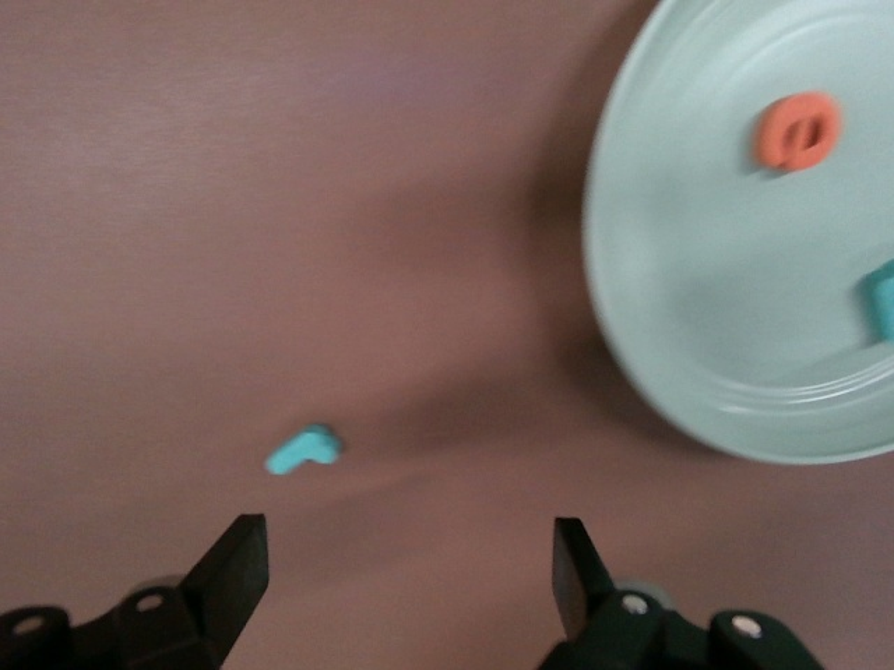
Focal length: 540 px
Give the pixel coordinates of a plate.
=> column 700, row 320
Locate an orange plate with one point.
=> I don't see an orange plate.
